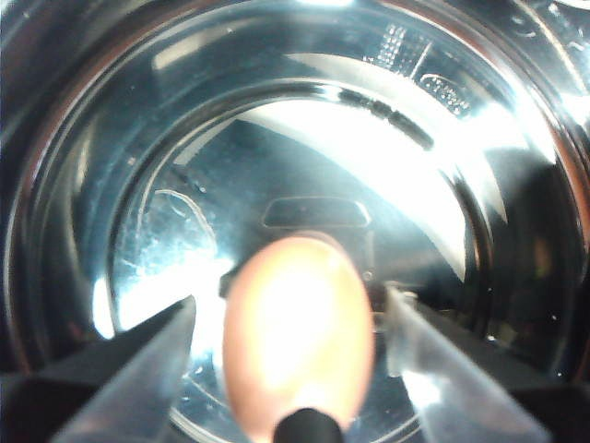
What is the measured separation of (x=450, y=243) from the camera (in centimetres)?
14.6

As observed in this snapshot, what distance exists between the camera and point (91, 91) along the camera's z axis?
0.121 metres

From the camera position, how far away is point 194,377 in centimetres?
14.3

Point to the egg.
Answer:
(297, 338)

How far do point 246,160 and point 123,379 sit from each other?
0.287ft

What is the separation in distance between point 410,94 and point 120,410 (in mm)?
115

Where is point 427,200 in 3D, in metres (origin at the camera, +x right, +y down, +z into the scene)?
(0.044, -0.007, 0.146)

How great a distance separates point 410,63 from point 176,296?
0.364 ft

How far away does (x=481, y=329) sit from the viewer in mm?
142

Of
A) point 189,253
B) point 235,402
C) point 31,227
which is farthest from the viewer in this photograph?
point 189,253

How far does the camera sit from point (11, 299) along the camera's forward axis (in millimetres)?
124

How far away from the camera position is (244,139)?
0.482 feet

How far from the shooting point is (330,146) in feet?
0.477

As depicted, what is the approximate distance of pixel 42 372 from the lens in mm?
74

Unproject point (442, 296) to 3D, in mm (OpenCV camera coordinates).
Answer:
(49, 27, 147)

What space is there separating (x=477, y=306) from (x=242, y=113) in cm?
10.7

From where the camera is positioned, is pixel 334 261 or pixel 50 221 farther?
pixel 50 221
